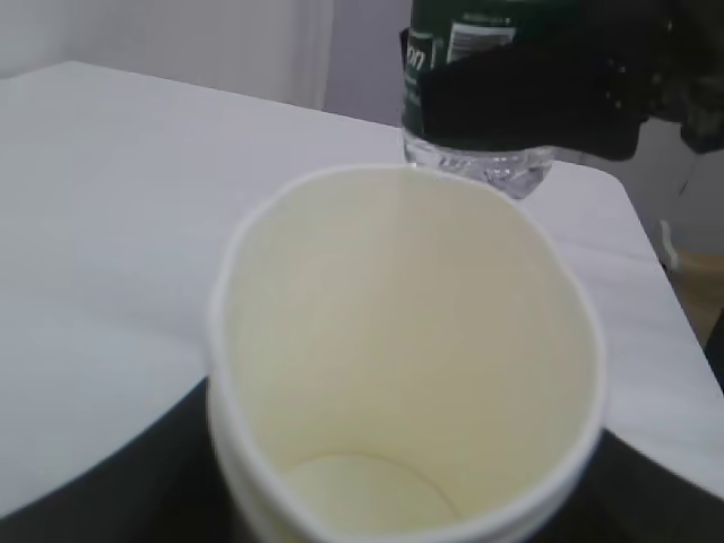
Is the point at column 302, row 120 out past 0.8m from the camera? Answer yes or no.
no
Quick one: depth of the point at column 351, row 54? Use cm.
about 144.0cm
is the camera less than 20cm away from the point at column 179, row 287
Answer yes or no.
no
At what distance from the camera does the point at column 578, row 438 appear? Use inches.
about 3.3in
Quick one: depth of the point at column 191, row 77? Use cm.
about 86.9cm
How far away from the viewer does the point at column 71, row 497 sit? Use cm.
about 7.0cm
